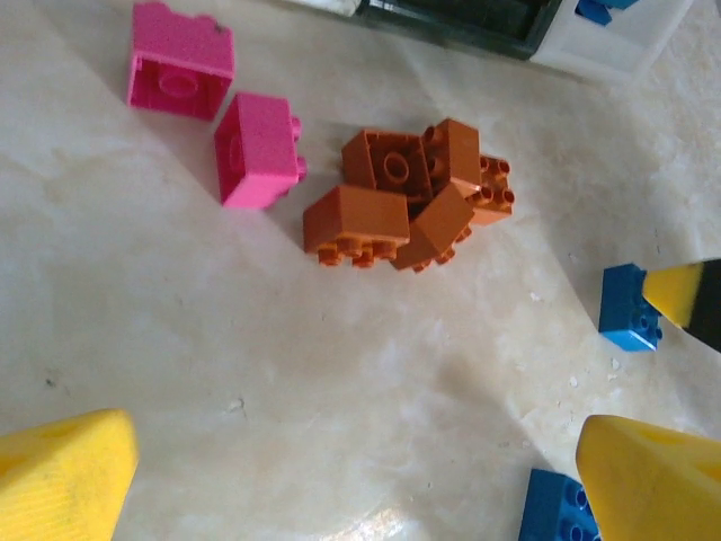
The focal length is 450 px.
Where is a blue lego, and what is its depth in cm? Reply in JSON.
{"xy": [629, 320], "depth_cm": 26.7}
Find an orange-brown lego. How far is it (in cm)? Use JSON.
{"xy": [358, 224], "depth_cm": 16.4}
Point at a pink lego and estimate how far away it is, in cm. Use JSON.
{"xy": [181, 55], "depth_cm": 14.1}
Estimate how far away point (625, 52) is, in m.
0.291
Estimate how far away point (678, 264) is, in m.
0.357
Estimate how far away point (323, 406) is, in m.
0.175
